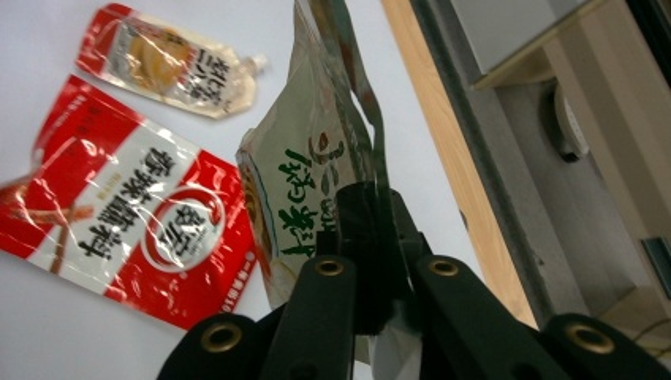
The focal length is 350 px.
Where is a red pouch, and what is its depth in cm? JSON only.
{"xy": [124, 214], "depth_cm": 30.0}
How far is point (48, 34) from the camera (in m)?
0.320
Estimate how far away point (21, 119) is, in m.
0.291
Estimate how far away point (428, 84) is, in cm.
54.9
